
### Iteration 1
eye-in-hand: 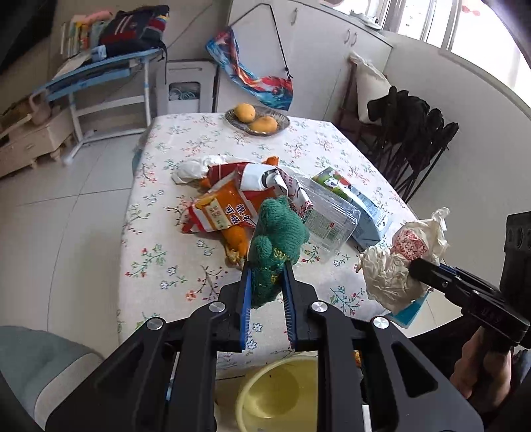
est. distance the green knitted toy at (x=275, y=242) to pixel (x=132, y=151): 1237 millimeters

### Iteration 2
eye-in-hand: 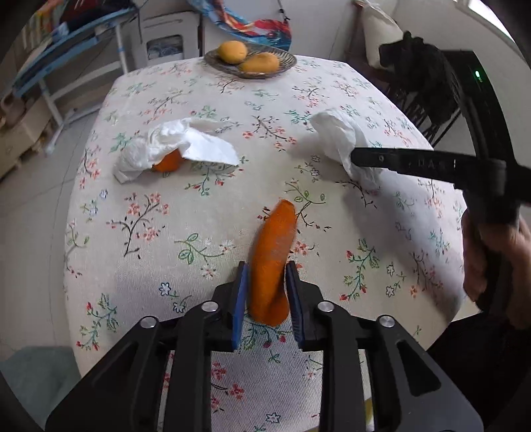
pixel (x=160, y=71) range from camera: 242 millimeters
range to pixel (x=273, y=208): 153 millimeters
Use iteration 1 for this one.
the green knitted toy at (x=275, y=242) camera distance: 110 millimeters

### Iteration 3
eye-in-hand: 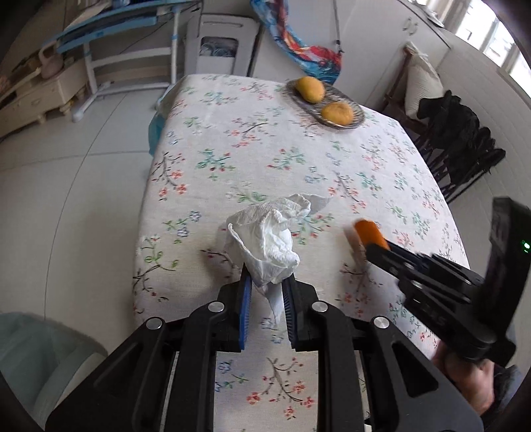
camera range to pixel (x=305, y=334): 64 millimeters
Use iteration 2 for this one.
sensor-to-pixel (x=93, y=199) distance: 132 millimeters
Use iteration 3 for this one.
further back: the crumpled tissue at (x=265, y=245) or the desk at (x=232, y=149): the desk
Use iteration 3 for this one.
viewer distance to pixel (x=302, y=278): 159 millimeters
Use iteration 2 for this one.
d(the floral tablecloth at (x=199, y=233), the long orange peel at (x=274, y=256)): 56 millimeters
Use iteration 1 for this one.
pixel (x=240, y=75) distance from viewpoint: 963 millimeters
